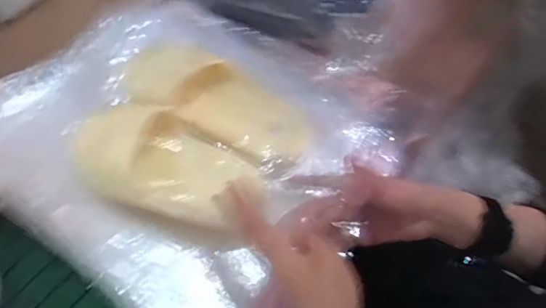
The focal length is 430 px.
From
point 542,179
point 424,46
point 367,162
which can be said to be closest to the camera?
point 367,162

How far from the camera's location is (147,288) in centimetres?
43.8

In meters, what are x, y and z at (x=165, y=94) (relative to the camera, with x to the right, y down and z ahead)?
(-0.119, -0.066, 0.474)

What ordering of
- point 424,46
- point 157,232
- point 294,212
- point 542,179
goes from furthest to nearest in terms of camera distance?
1. point 542,179
2. point 424,46
3. point 157,232
4. point 294,212

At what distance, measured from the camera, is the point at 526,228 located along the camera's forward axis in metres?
0.421

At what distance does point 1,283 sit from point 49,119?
0.644 ft

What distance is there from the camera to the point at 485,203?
42.9 centimetres

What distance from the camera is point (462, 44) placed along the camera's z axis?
0.663m

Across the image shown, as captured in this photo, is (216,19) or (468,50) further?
(468,50)

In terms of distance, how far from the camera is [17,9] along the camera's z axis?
64.0 centimetres

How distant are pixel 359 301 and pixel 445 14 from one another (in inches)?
19.15

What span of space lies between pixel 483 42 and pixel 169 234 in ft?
1.785

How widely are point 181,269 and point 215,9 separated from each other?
35.5cm

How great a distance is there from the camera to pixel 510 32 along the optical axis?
0.648 m

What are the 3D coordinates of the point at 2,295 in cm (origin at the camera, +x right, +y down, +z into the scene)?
(-29.4, 15.3, 46.7)

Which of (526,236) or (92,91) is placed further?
(92,91)

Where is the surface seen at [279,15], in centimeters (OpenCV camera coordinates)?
(0.8, -18.3, 56.9)

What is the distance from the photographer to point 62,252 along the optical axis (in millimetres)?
438

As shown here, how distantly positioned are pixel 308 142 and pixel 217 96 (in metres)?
0.115

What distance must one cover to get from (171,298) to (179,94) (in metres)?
0.216

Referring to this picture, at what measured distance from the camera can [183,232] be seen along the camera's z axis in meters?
0.465

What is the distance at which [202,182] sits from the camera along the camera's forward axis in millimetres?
426

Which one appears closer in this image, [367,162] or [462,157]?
[367,162]
